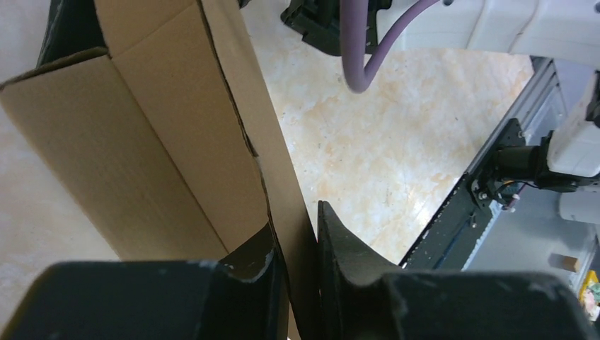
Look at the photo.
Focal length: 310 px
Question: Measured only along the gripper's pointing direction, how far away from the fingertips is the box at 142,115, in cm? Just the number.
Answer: 4.6

